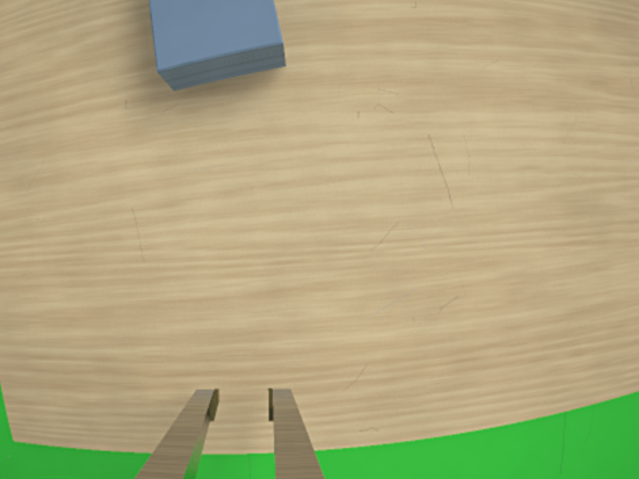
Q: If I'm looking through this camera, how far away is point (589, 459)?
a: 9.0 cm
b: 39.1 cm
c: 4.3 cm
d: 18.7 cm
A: d
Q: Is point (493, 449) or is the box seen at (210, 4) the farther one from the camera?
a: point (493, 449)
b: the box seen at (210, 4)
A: a
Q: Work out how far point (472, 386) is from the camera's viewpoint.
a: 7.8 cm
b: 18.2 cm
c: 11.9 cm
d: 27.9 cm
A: b
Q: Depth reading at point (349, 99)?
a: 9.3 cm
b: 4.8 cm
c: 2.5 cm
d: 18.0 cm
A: d
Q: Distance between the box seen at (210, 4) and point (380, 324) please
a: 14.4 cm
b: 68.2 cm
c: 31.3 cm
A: a
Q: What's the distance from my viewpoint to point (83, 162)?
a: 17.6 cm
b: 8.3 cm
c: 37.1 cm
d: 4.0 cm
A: a
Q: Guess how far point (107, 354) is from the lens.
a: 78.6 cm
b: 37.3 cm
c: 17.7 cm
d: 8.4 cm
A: c
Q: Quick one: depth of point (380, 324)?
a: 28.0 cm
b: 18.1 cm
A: b
